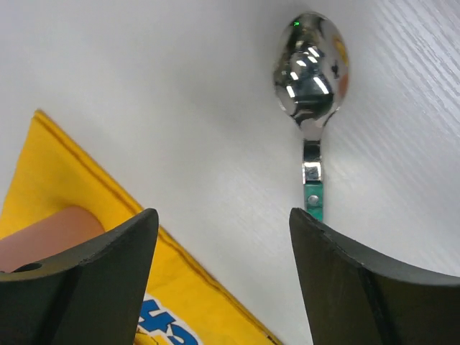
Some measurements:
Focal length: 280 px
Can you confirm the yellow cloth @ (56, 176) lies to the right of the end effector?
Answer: no
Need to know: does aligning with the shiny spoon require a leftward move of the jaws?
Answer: no
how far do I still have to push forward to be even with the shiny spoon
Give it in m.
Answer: Roughly 0.051 m ahead of the tips.
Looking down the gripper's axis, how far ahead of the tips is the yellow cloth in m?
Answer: About 0.105 m.
